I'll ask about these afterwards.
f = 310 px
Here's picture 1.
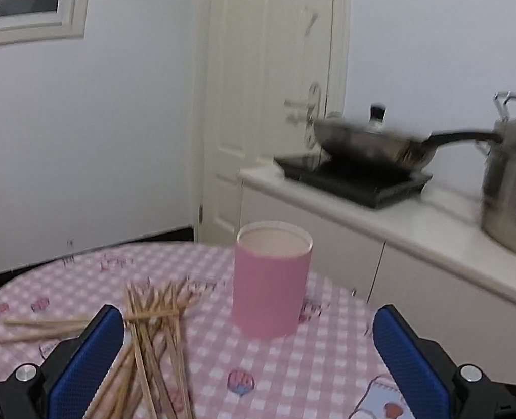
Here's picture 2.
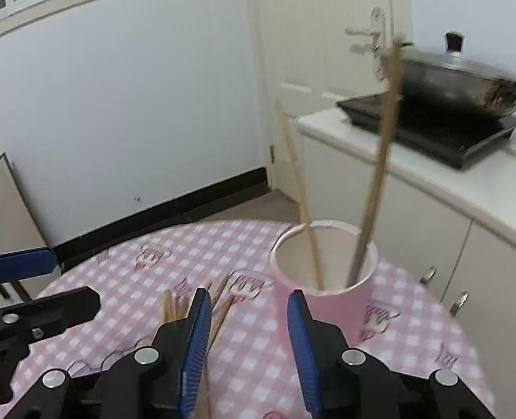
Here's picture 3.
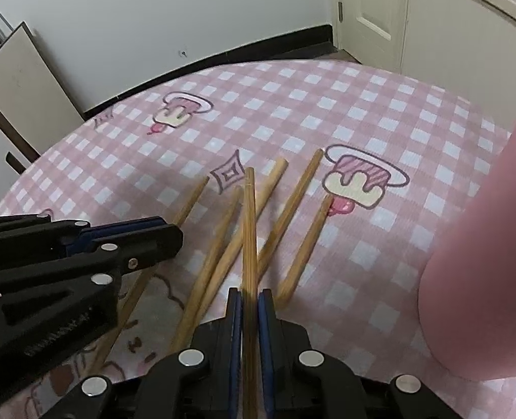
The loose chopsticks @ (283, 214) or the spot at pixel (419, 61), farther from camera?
The spot at pixel (419, 61) is farther.
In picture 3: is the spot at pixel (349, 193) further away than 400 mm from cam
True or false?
False.
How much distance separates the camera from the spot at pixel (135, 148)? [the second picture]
About 1512 mm.
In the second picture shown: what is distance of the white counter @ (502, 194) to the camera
The camera is 340 mm from the white counter @ (502, 194).
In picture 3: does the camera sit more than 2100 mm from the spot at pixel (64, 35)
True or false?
False.
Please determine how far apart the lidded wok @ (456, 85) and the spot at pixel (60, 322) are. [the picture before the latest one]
548 mm or so.
